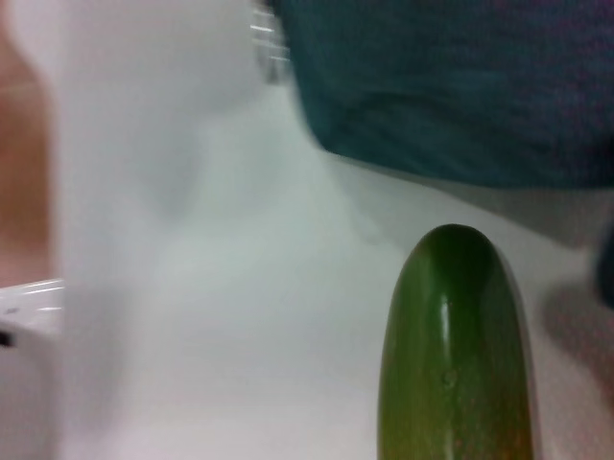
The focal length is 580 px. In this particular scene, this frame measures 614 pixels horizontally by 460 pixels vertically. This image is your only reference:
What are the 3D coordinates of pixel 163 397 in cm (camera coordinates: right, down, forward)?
(-6.4, 7.0, 24.8)

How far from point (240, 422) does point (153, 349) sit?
0.050 meters

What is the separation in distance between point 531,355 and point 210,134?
173 millimetres

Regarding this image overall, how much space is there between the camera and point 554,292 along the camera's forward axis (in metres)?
0.241

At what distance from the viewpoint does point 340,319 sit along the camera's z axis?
0.249 m

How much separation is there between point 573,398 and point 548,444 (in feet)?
0.066

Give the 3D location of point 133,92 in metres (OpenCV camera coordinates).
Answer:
(-0.090, -0.069, 0.291)

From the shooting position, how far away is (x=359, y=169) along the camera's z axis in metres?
0.267

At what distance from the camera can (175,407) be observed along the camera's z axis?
0.246 metres

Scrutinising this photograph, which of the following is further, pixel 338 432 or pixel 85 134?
pixel 85 134

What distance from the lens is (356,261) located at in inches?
10.05

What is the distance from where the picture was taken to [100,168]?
281mm

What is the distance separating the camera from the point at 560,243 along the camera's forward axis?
0.247m

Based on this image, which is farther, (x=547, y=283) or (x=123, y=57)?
(x=123, y=57)

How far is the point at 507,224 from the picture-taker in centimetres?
25.2

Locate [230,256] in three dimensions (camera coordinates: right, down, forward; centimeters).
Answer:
(-3.8, 1.1, 26.2)

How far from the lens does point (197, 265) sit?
0.861ft

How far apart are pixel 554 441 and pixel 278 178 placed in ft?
0.517

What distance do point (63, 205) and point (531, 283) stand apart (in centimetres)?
21.4

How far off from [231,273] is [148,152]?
0.074 metres
